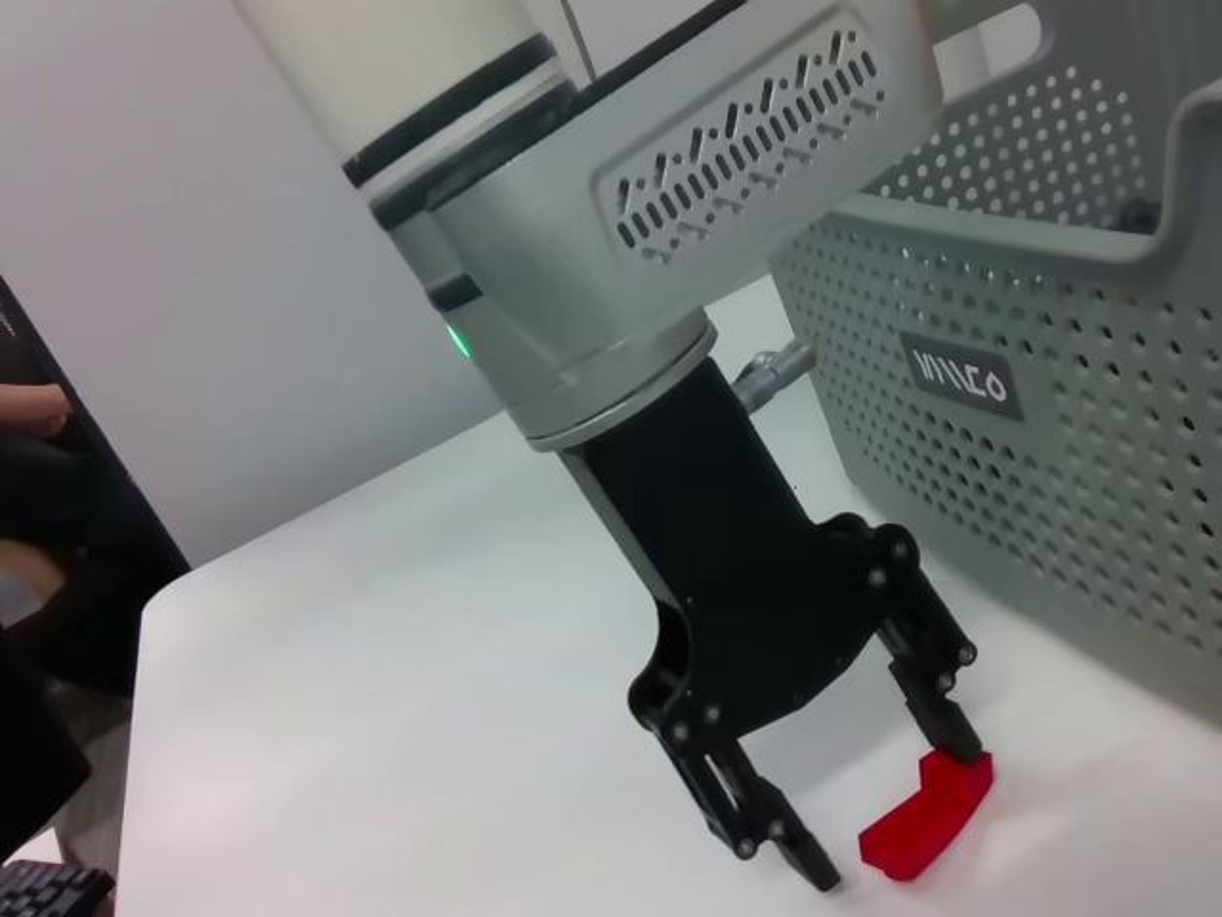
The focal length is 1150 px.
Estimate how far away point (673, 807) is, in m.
0.390
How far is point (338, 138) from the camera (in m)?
0.238
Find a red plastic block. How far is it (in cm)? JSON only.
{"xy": [902, 845], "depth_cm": 33.2}
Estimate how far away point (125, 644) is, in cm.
219.8
